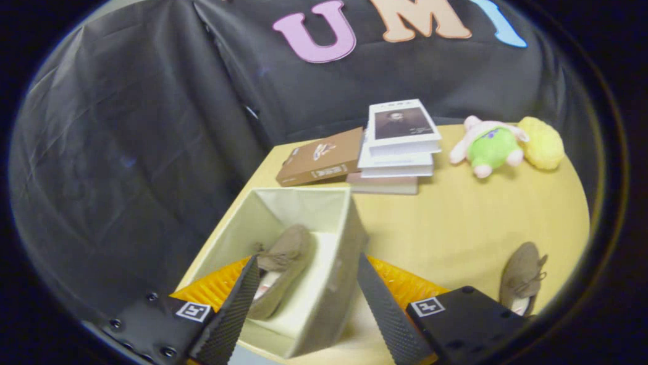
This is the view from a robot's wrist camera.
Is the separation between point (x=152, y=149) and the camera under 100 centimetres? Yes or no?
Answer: yes
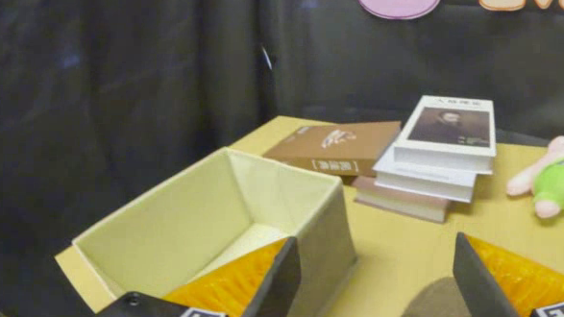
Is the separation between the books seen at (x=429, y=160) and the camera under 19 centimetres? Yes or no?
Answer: no
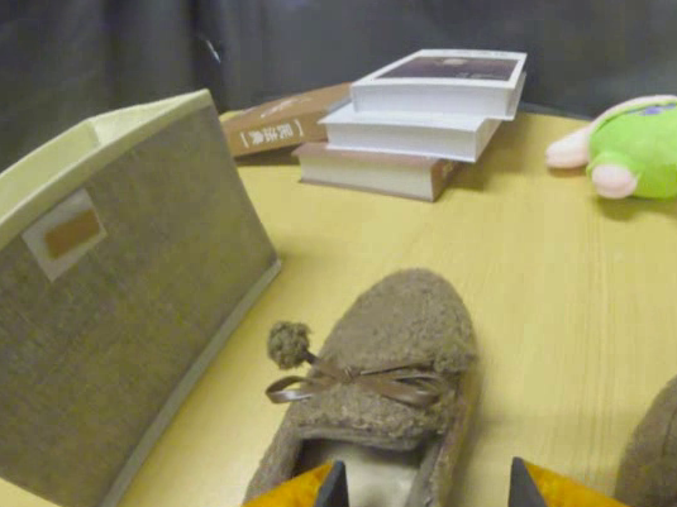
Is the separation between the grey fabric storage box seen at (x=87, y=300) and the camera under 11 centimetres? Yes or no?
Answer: no
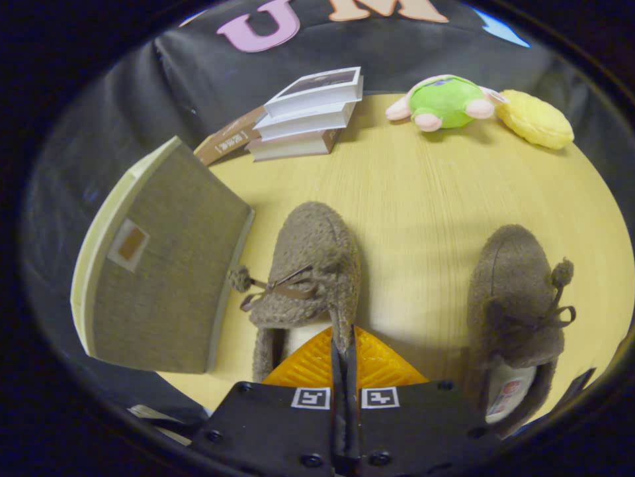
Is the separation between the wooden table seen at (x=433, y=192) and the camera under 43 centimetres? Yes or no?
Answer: yes
